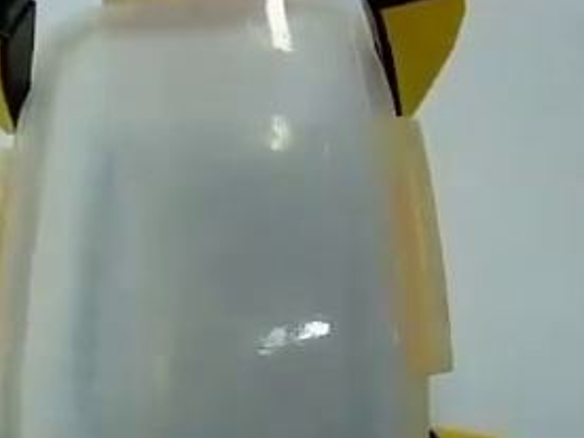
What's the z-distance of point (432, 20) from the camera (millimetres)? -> Point (432, 20) sits about 94 millimetres away.
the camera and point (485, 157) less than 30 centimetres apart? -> Yes.
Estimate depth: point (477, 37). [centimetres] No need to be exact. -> Close to 21 centimetres.
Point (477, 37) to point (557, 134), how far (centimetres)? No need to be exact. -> It comes to 7 centimetres.
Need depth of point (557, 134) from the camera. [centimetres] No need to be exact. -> About 20 centimetres from the camera.
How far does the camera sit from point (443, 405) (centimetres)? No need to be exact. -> Maybe 16 centimetres.
